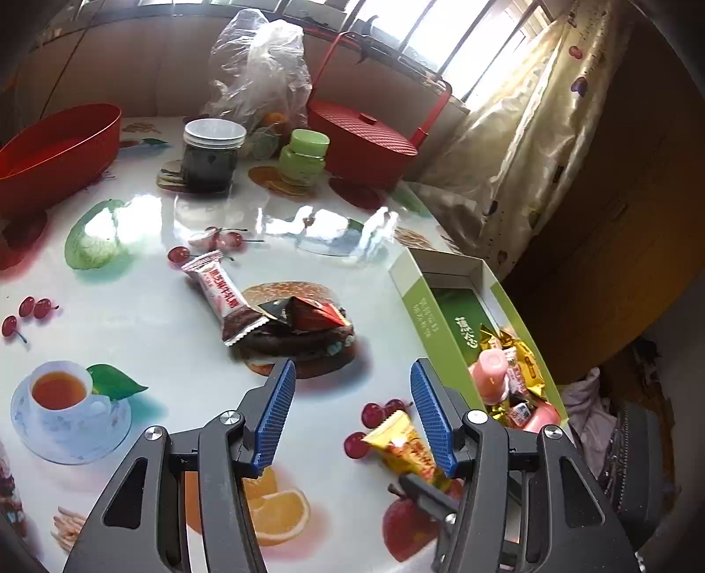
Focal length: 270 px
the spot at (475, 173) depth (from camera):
671 mm
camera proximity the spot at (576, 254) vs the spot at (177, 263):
the spot at (177, 263)
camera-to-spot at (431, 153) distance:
674 mm
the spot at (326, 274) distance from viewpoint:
246 mm
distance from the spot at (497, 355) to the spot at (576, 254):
846 mm
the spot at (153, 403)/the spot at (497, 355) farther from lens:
the spot at (497, 355)
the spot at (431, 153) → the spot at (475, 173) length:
142 mm
